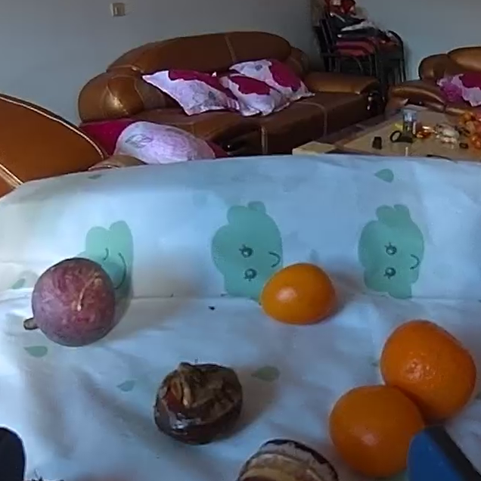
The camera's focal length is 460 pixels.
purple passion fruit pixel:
<75, 301>
